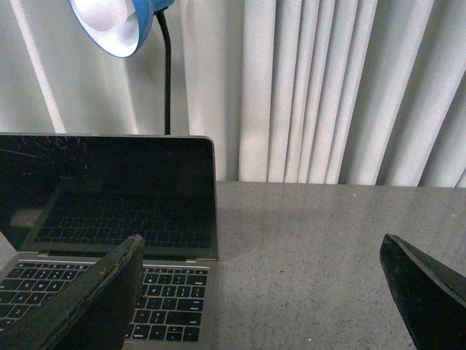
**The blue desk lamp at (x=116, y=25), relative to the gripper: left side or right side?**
The blue desk lamp at (x=116, y=25)? left.

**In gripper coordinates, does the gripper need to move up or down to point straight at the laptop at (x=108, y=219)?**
For pointing at the laptop at (x=108, y=219), the required vertical shift in the end effector's frame is down.

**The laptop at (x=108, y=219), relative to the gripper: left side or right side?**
The laptop at (x=108, y=219)? left.

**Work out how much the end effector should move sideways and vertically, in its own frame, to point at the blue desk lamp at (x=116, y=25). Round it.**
You'd move 15 cm to the left and 6 cm up.

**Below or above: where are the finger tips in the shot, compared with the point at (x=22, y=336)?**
The finger tips appear above the point at (x=22, y=336) in the shot.

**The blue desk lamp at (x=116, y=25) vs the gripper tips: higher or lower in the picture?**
The blue desk lamp at (x=116, y=25) is higher in the picture.

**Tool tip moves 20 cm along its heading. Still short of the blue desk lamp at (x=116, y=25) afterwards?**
yep

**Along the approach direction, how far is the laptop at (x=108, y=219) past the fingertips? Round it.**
Something like 22 cm.

